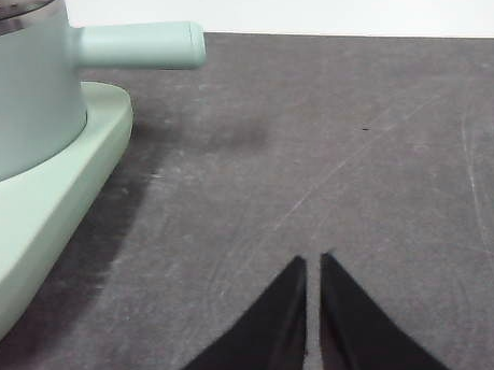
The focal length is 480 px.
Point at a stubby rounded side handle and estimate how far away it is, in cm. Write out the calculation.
Location: (155, 44)
Endpoints: (74, 45), (203, 45)
Size in pixels = 203 - 74 = 129 px
Physical size: about 7.8 cm
Depth = focal length * physical size / size in pixels = 480 * 7.8 / 129 = 29.0 cm
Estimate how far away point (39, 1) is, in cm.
27.2
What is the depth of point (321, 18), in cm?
70.1
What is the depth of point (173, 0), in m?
0.686
